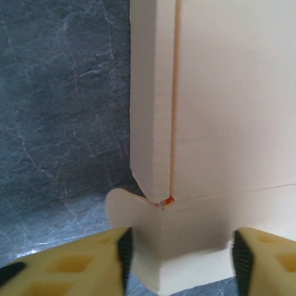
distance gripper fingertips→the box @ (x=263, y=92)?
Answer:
2.5 inches in a straight line.
